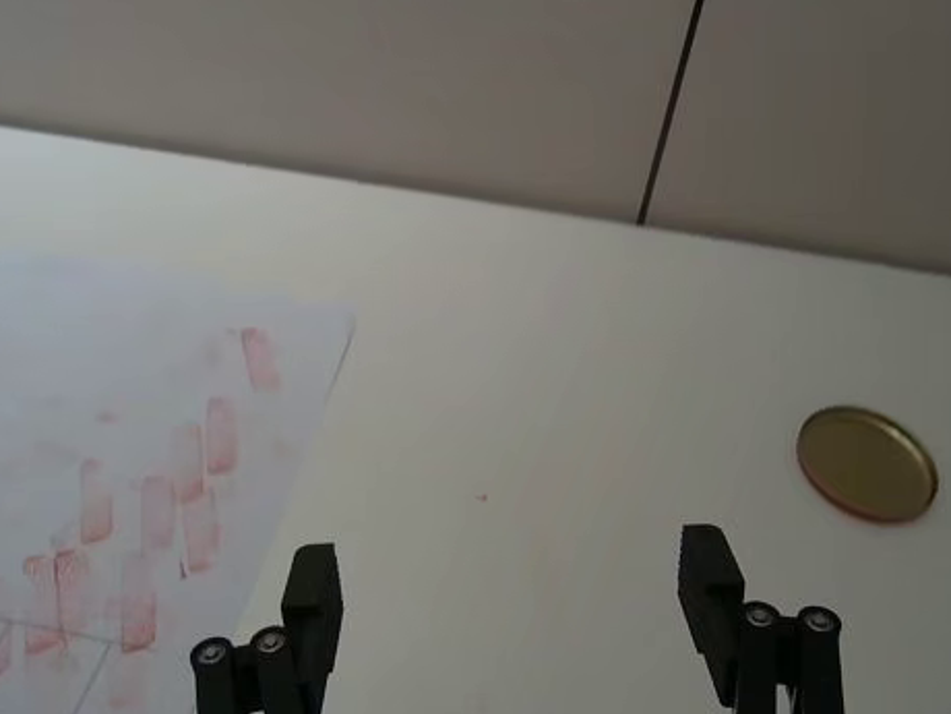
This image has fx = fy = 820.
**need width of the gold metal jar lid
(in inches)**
2.6 in

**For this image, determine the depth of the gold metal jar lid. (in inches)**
15.2 in

